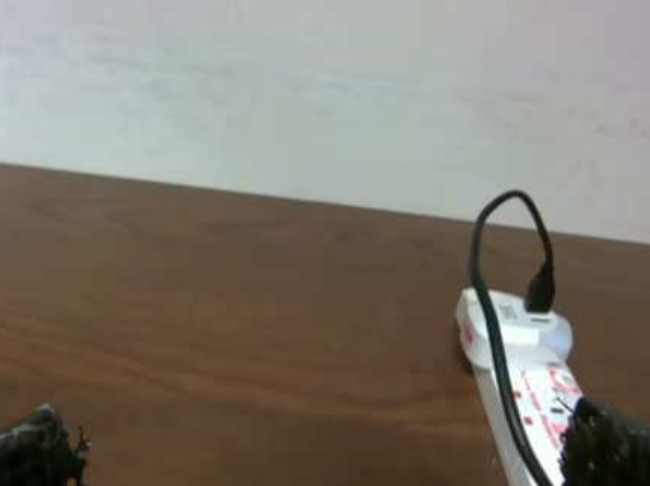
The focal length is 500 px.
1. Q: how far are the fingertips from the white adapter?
27.9 centimeters
